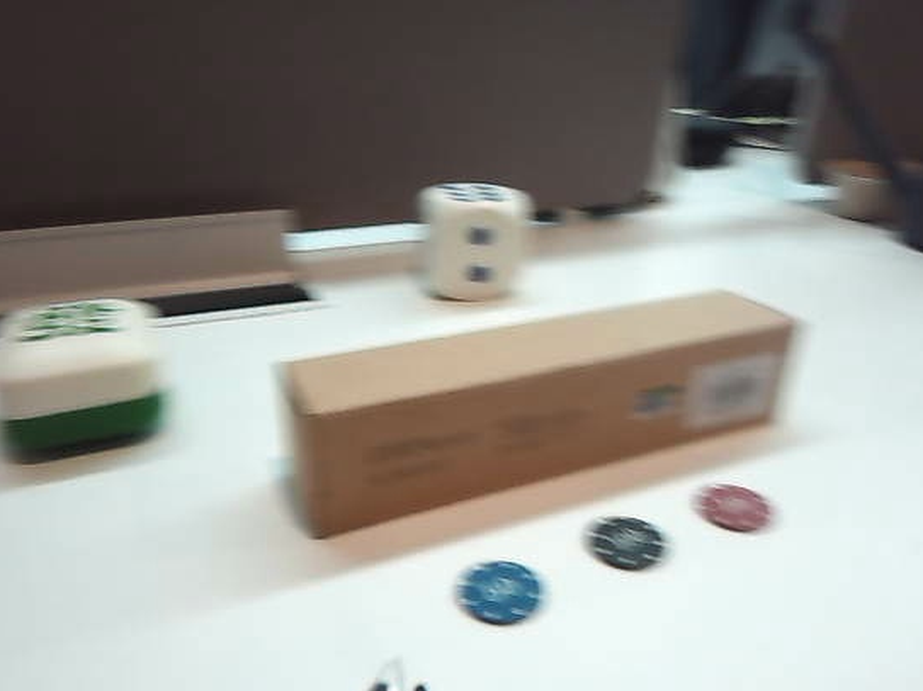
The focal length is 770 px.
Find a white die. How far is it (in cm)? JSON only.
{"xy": [475, 243], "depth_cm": 62.5}
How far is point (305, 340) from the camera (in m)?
0.57
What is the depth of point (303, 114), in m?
0.69
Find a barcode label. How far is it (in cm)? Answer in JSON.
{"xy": [731, 389], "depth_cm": 44.7}
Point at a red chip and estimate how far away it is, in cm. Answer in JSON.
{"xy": [726, 506], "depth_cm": 39.7}
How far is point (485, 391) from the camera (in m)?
0.37
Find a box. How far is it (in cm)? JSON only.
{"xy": [425, 423], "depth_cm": 36.5}
